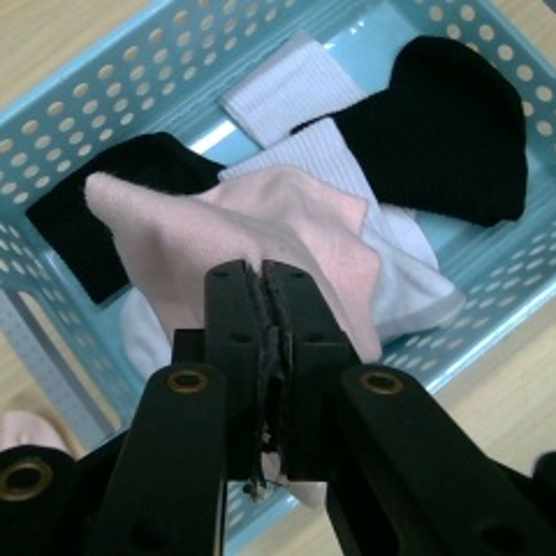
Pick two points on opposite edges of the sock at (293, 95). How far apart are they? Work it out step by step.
Real size ≈ 7.1 cm
Opposite edges: (249, 134), (335, 60)
Apparent size = √((335 − 249)² + (134 − 60)²) = 113 px
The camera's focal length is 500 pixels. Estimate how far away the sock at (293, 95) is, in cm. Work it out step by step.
Distance = focal length × real size ÷ apparent size = 500 × 7.1 ÷ 113 = 31.4 cm
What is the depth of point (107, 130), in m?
0.289
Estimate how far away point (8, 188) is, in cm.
26.8
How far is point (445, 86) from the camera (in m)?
0.291
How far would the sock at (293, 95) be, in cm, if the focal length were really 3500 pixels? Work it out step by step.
Distance = focal length × real size ÷ apparent size = 3500 × 7.1 ÷ 113 = 219.9 cm
